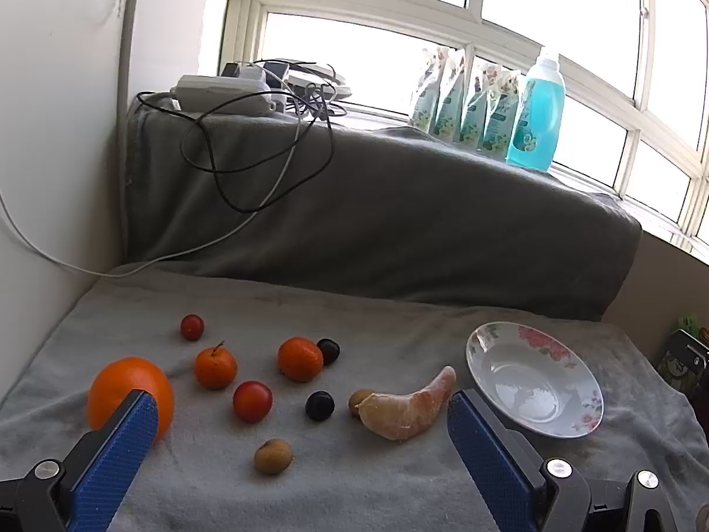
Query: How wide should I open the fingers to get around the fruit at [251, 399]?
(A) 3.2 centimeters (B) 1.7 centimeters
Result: A
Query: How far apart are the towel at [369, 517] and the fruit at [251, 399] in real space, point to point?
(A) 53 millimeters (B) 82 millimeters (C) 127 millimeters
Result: C
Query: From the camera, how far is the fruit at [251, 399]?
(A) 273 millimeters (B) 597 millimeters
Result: A
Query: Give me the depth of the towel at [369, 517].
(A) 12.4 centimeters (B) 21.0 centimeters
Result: B
